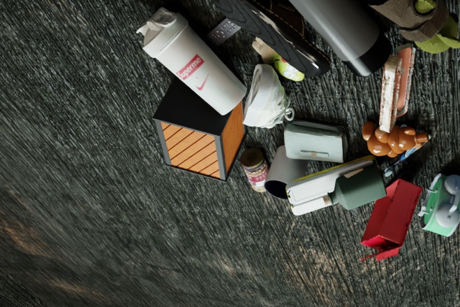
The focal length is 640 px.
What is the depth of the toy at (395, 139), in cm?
126.3
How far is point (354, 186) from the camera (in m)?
1.322
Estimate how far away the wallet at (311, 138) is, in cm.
135.8
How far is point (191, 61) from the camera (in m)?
1.145
